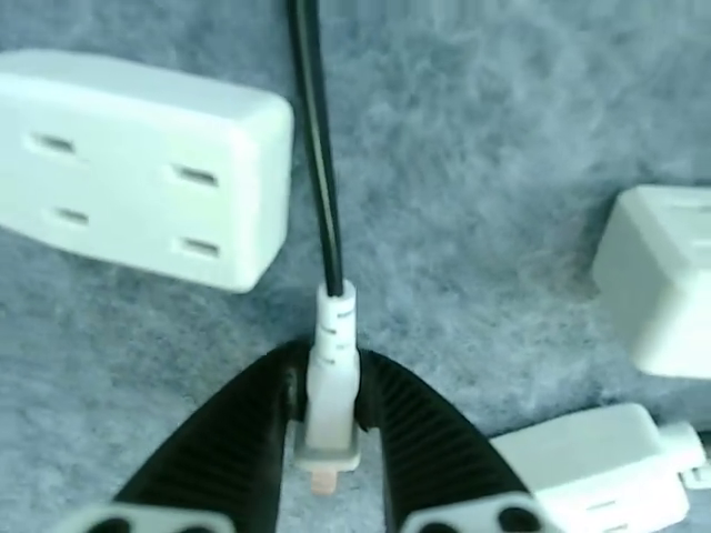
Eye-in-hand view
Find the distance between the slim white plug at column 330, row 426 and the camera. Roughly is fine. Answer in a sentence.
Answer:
From the viewpoint of this photo, the slim white plug at column 330, row 426 is 11 centimeters away.
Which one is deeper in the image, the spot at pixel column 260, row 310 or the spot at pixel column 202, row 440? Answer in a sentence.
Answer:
Of the spot at pixel column 202, row 440 and the spot at pixel column 260, row 310, the more remote from the camera is the spot at pixel column 260, row 310.
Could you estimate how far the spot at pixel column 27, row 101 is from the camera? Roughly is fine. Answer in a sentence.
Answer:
The z-distance from the camera to the spot at pixel column 27, row 101 is 7 centimeters.
